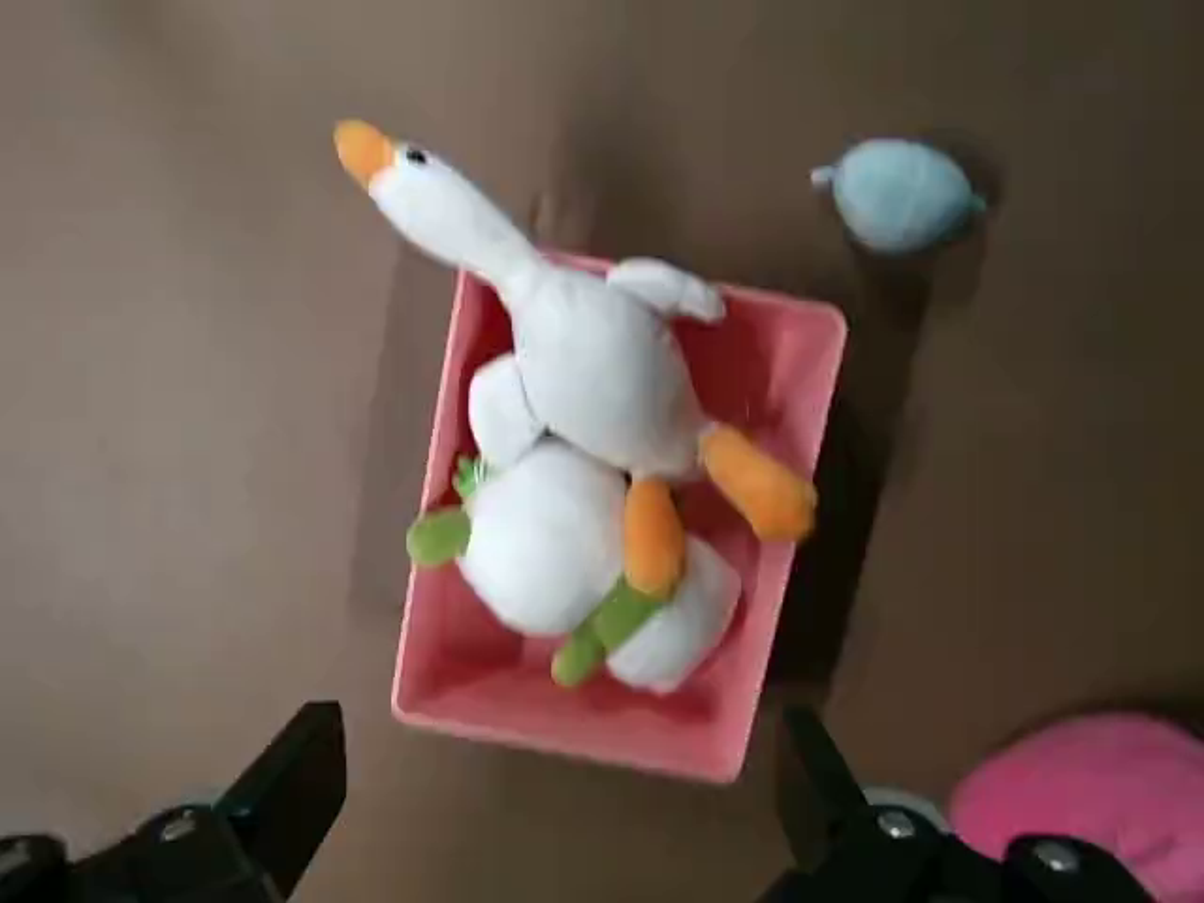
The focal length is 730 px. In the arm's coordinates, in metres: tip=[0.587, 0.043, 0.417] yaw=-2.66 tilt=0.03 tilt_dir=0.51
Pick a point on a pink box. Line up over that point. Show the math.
Pink box: at (475, 681)
Spot straight below the gripper: (607, 479)
Offset right in the picture ≈ -0.101 m
Offset up in the picture ≈ -0.158 m
Picture right, in the arm's axes = (cos(yaw), sin(yaw)) = (cos(-2.66), sin(-2.66)) = (-0.886, -0.463)
Picture up, in the arm's axes = (-sin(yaw), cos(yaw)) = (0.463, -0.886)
Move = offset right × picture right + offset up × picture up = -0.101 × (-0.886, -0.463) + (-0.158) × (0.463, -0.886) = (0.016, 0.187) m
Target = tip + move = (0.587, 0.043) + (0.016, 0.187) = (0.603, 0.230) m
Distance to move = √(0.016² + 0.187²) = 0.188 m
Lined up before moving (within 0.02 m)? 0.188 ≥ 0.02, so no
